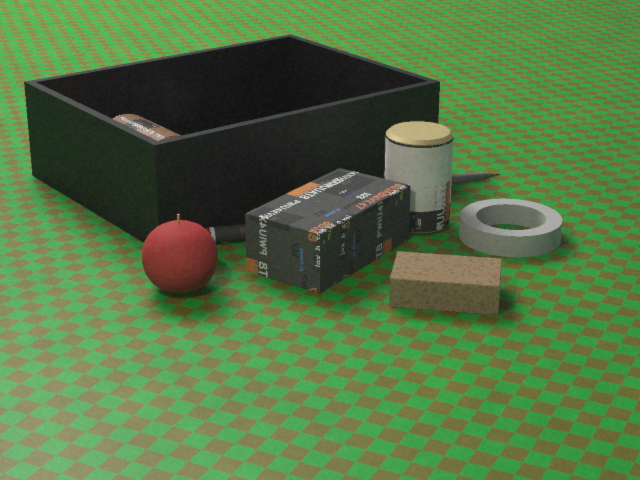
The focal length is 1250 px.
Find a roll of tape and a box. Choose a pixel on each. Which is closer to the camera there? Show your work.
Roll of tape: at (510, 240), depth: about 131.7 cm
Box: at (445, 283), depth: about 119.1 cm
Compare the depths: 119.1 < 131.7
Closer to the camera: box
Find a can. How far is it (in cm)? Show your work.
Pixel: (422, 170)
Edges: (414, 234), (420, 122)
Apparent size = sqrt((420 - 414)^2 + (234 - 122)^2) = 112 px
Real size: about 12.4 cm
Depth = focal length * real size / apparent size = 1250 * 12.4 / 112 = 138.4 cm
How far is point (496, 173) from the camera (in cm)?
156.4
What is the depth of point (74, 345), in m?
1.134
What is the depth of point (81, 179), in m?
1.438
